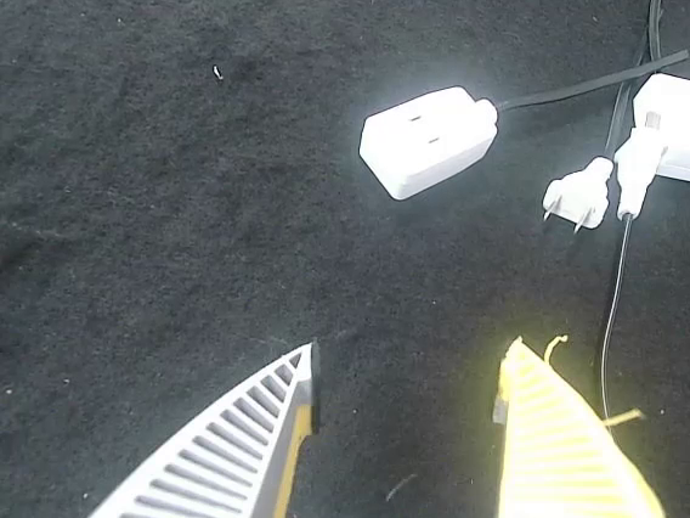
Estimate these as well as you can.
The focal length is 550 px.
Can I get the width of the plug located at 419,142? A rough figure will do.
0.03 m.

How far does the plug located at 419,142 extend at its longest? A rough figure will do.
0.06 m.

